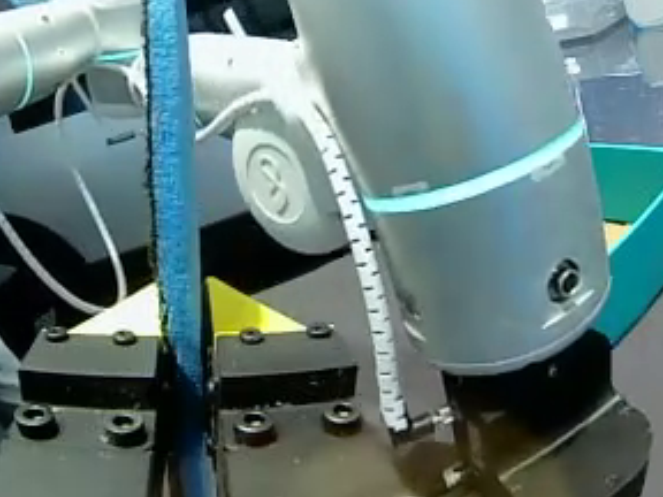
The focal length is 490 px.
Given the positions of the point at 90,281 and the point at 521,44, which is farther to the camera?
the point at 90,281

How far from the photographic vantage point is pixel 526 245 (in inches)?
5.99

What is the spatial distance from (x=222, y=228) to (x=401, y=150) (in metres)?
2.653

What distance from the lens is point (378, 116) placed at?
15.1cm

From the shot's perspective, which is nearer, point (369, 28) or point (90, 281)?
point (369, 28)

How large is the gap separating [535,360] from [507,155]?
78 millimetres

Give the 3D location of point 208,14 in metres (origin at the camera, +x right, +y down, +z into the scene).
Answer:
(-0.697, -1.372, 2.568)

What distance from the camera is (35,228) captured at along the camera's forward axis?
7.493ft

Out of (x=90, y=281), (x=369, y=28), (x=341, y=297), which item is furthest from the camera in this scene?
(x=90, y=281)

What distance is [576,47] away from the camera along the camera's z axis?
5.587 meters

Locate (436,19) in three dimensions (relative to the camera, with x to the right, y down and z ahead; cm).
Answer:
(3.4, -6.4, 13.1)

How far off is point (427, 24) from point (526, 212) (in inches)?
2.60

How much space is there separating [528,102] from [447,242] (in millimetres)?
50

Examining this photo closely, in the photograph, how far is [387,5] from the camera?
132 millimetres

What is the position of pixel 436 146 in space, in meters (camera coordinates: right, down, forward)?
(0.033, -0.029, 0.146)

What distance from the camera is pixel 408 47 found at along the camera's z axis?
0.443 ft

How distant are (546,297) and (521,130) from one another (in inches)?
2.29

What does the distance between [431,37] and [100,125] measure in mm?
2551

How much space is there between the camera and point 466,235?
155mm

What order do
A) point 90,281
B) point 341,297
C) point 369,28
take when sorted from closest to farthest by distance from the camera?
point 369,28 < point 341,297 < point 90,281

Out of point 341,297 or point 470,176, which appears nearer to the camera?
point 470,176

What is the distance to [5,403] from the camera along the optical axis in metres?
1.150

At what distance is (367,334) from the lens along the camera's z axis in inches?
30.42
